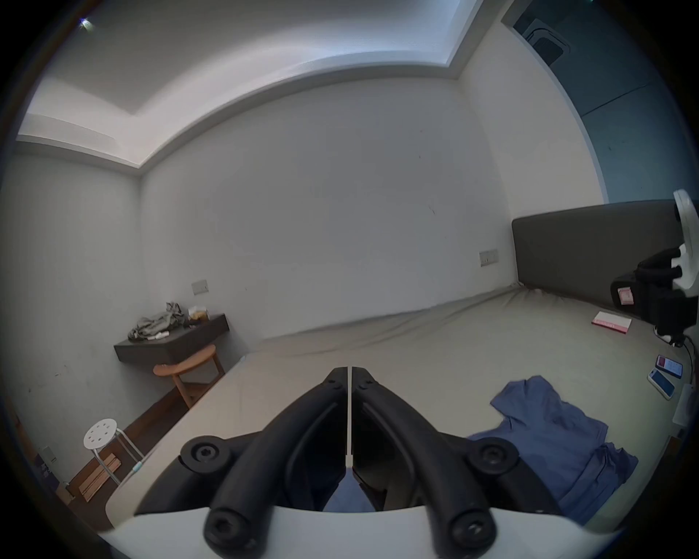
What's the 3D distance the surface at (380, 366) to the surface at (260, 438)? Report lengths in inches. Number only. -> 31.7
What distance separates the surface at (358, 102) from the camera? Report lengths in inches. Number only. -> 46.1
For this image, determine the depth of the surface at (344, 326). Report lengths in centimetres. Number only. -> 131.8
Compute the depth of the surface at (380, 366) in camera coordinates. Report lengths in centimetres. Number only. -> 78.4
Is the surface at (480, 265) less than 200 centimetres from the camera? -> Yes
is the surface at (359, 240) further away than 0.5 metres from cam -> Yes
